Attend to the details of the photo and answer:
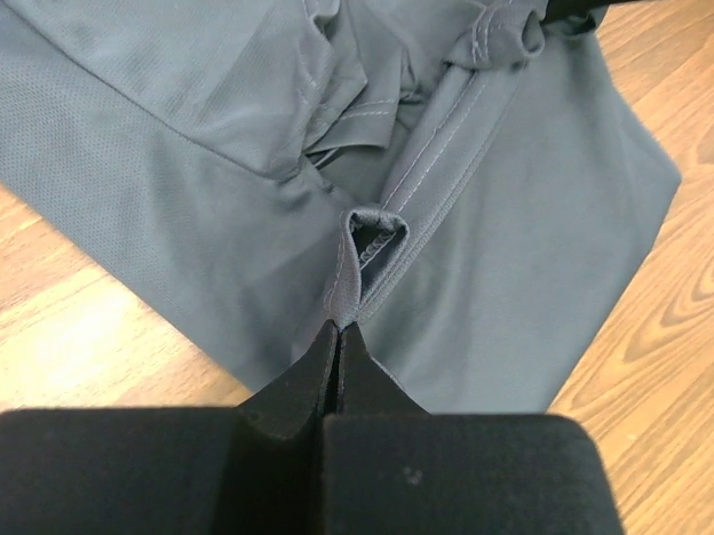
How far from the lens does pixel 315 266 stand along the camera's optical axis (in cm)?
20.2

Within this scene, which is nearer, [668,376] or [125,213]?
[125,213]

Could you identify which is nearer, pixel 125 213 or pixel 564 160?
pixel 125 213

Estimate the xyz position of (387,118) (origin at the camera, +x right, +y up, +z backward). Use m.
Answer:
(0.014, 0.067, -0.202)

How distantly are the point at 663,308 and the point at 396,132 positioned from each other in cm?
19.8

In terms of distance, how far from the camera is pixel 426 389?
0.21 m

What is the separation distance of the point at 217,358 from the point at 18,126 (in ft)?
0.41

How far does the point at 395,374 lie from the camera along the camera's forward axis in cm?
20.6

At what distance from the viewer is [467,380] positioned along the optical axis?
220mm

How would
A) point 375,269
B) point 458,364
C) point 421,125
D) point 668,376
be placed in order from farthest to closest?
1. point 668,376
2. point 458,364
3. point 421,125
4. point 375,269

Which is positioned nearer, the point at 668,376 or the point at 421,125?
the point at 421,125

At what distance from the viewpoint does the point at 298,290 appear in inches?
7.91

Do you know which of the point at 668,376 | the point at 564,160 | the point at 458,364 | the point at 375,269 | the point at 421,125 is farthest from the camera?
the point at 668,376

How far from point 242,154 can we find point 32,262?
0.315ft

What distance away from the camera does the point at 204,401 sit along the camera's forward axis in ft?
0.65

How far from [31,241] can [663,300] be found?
333mm

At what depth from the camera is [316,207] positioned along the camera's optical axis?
0.20 m

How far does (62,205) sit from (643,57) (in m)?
0.33

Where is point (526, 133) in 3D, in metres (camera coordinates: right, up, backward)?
(0.088, 0.070, -0.232)

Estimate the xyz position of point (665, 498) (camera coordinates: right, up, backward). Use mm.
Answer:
(185, -139, -263)

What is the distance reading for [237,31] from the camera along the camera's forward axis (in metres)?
0.20

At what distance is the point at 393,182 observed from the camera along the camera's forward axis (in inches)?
7.21

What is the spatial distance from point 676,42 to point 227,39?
275 millimetres
